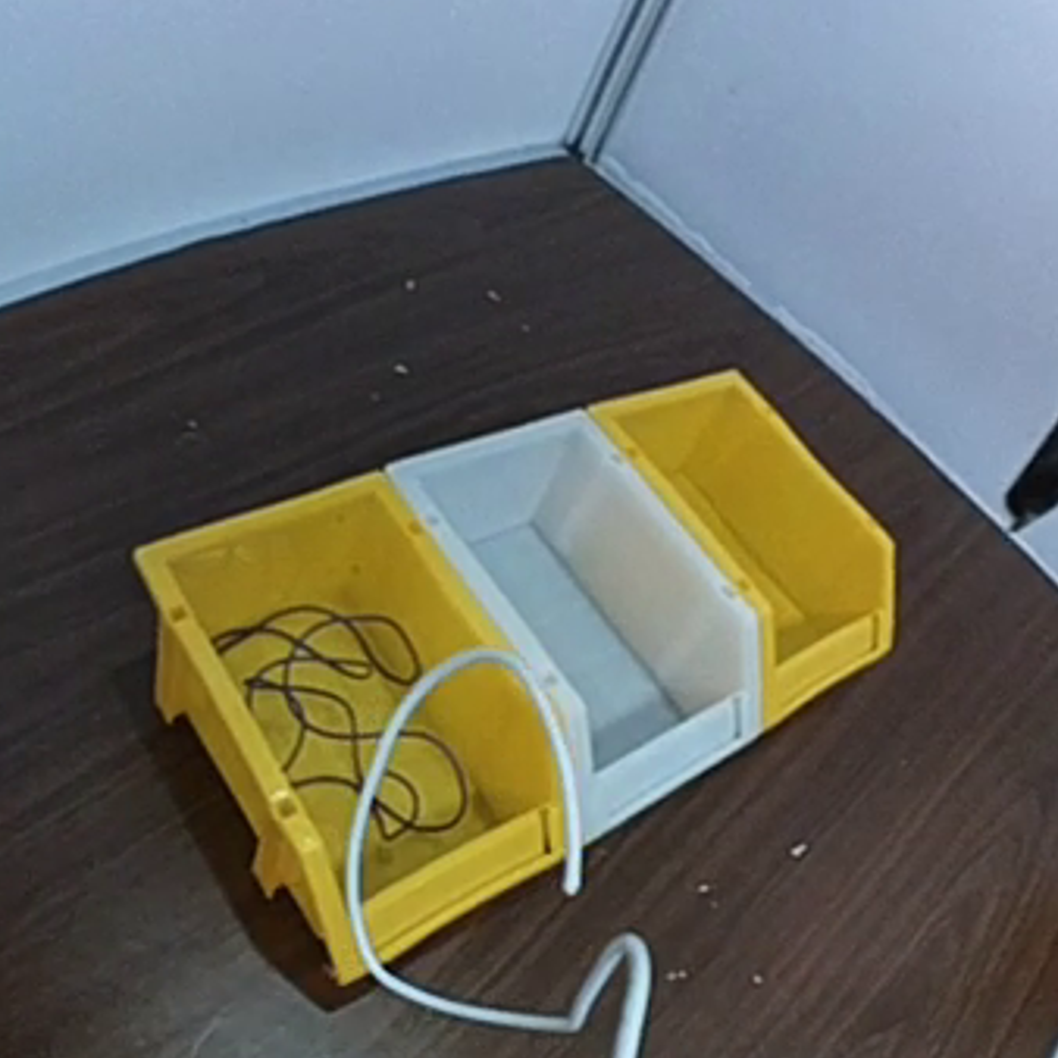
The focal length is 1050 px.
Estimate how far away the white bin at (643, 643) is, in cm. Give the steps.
Physical size: about 18.3 cm
Opposite edges: (511, 432), (696, 773)
Size in pixels = sqrt((696 - 511)^2 + (773 - 432)^2) = 388 px
Distance from the camera = focal length * physical size / size in pixels = 1050 * 18.3 / 388 = 49.5 cm
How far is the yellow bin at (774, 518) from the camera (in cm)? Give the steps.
Physical size: about 18.2 cm
Opposite edges: (689, 382), (850, 672)
Size in pixels = sqrt((850 - 689)^2 + (672 - 382)^2) = 332 px
Distance from the camera = focal length * physical size / size in pixels = 1050 * 18.2 / 332 = 57.6 cm
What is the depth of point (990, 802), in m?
0.589
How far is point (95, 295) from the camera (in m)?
0.556
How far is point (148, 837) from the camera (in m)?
0.399
